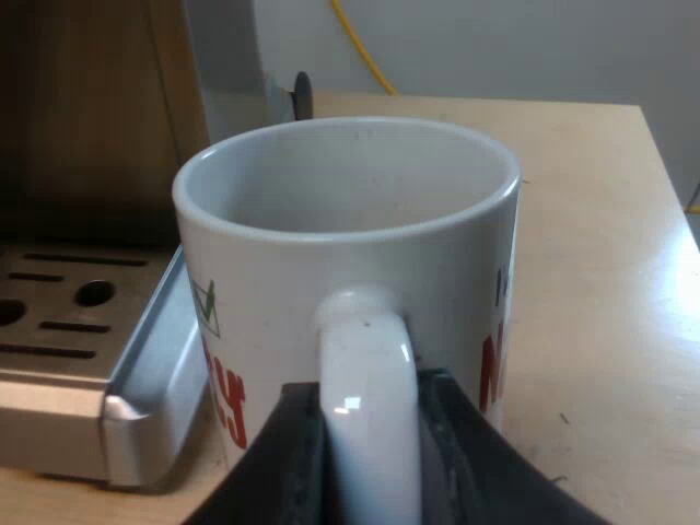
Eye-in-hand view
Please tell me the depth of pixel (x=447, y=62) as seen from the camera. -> 103.6 cm.
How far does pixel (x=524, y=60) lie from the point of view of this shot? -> 102.3 cm.
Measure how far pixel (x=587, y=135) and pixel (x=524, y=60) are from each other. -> 50.5 cm.
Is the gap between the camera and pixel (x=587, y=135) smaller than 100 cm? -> Yes.
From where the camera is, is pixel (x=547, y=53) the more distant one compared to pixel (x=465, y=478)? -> Yes.
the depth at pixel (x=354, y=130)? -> 18.3 cm.
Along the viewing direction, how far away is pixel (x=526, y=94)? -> 106.1 cm.
